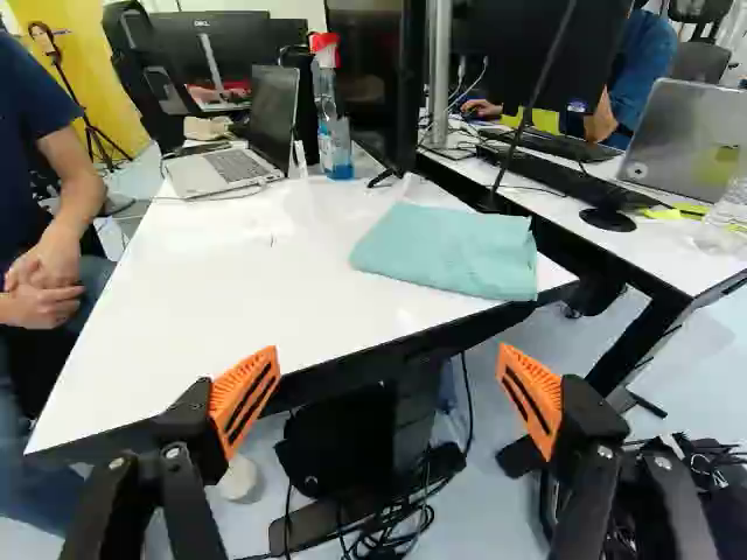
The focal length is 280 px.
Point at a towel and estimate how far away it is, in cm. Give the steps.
Location: (449, 251)
Endpoints: (361, 239), (535, 262)
Size in the image = sqrt((535 - 361)^2 + (262 - 239)^2) = 176 px
Real size: about 26.2 cm
Distance = focal length * real size / size in the image = 280 * 26.2 / 176 = 41.7 cm
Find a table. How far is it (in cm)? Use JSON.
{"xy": [222, 291], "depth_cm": 35.5}
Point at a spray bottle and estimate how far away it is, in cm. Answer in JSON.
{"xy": [340, 151], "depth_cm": 63.4}
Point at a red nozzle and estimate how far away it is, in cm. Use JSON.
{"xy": [327, 50], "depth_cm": 54.3}
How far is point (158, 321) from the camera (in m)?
0.311
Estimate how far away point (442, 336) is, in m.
0.331
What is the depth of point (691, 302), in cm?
35.1
